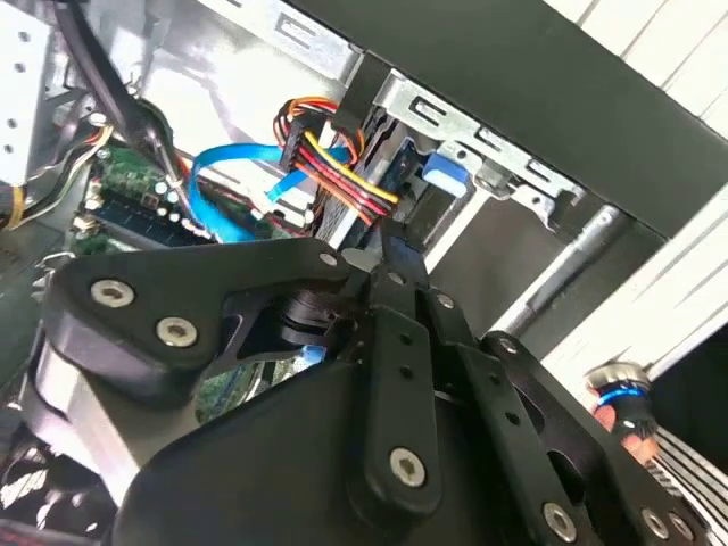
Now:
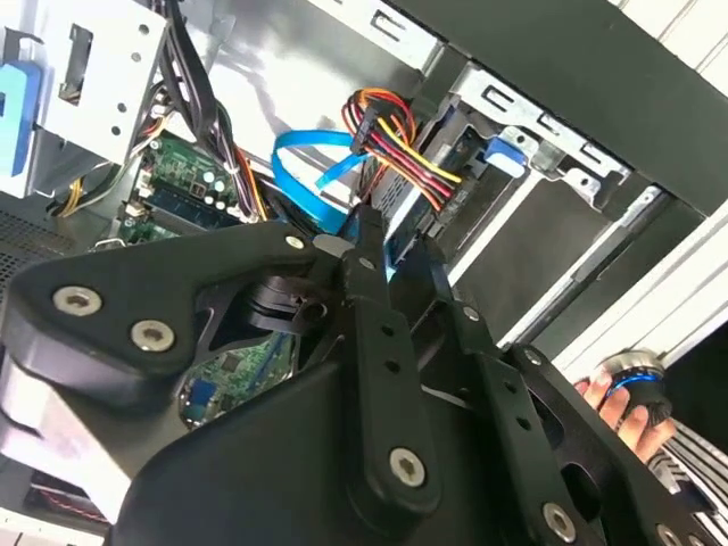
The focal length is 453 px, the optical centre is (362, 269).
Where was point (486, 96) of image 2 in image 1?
[414, 108]
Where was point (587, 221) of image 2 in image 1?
[544, 242]
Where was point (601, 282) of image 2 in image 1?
[558, 309]
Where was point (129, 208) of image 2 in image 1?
[77, 221]
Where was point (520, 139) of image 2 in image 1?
[461, 154]
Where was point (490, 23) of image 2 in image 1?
[410, 26]
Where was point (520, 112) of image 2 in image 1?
[454, 125]
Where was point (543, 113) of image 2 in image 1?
[480, 126]
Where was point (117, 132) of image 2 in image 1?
[10, 150]
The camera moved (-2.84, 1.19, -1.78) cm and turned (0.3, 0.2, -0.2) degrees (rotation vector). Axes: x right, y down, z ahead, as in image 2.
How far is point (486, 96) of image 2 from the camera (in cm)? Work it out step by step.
Match in image 1: (414, 108)
Lens distortion: small
Corrected for the turn = (414, 108) rotated by (-0.3, -0.2, 0.2) degrees = (413, 111)
Parallax in x = 413 - 486 = -73 px
Pixels from centre = 413 - 362 = 51 px
Depth = (focal length * move right - pixels from centre * move ahead) / parallax = (453 * (-2.84) - 51 * (-1.78)) / (-73) = (-1286.52 - (-90.78)) / (-73) = -1195.74 / (-73) = 16.4 cm
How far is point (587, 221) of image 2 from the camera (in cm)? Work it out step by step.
Match in image 1: (544, 242)
Lens distortion: small
Corrected for the turn = (544, 242) rotated by (-0.3, -0.2, 0.2) degrees = (542, 245)
Parallax in x = 542 - 587 = -45 px
Pixels from centre = 542 - 362 = 180 px
Depth = (focal length * move right - pixels from centre * move ahead) / parallax = (453 * (-2.84) - 180 * (-1.78)) / (-45) = (-1286.52 - (-320.4)) / (-45) = -966.12 / (-45) = 21.5 cm
